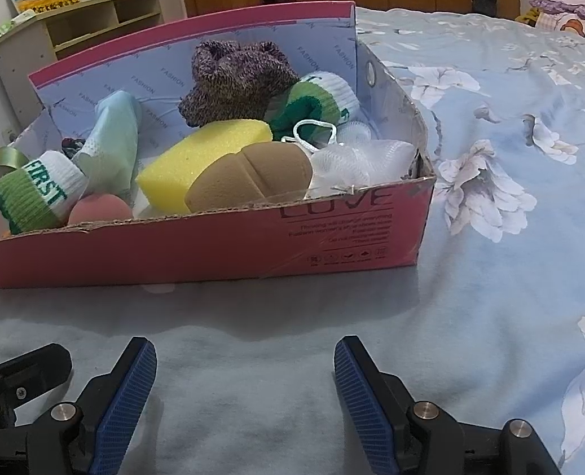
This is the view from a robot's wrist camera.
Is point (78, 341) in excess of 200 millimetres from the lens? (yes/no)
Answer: No.
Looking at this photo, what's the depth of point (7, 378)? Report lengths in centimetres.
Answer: Roughly 9.0 centimetres.
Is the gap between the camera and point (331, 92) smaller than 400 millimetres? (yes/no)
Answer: Yes.
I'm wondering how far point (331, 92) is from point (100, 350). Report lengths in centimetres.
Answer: Roughly 19.7 centimetres.
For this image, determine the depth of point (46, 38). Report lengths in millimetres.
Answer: Roughly 910 millimetres.
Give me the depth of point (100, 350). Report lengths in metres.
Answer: Roughly 0.139 metres.
